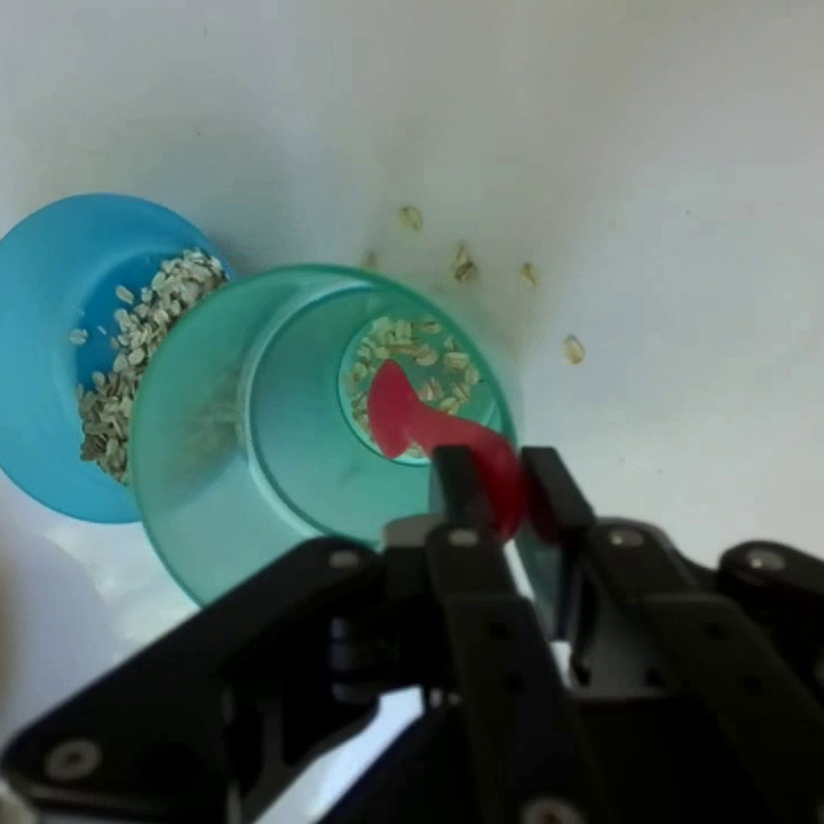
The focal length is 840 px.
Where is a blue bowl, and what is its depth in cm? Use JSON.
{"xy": [90, 244], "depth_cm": 32.9}
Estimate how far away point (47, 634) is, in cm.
38.2
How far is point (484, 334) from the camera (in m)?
0.31
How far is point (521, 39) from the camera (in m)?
0.30
